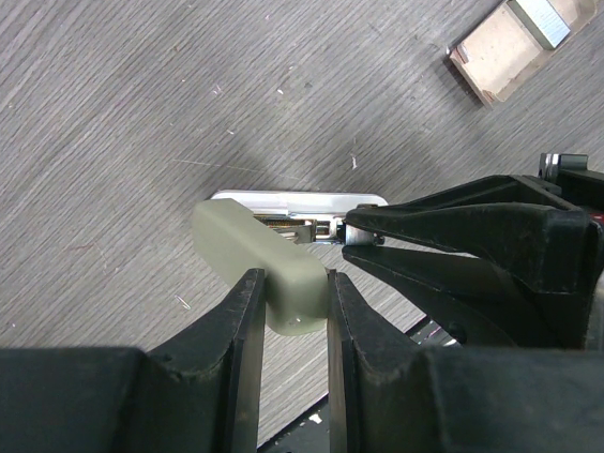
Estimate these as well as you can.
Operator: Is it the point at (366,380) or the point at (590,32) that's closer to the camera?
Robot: point at (366,380)
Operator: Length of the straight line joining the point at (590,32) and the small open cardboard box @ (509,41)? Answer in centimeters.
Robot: 5.0
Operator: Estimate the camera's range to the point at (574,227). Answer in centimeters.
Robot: 10.7
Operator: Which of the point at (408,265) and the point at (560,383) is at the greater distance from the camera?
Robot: point at (408,265)
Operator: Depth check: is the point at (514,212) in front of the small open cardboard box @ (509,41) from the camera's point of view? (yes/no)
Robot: yes
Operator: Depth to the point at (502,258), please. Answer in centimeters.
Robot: 13.2
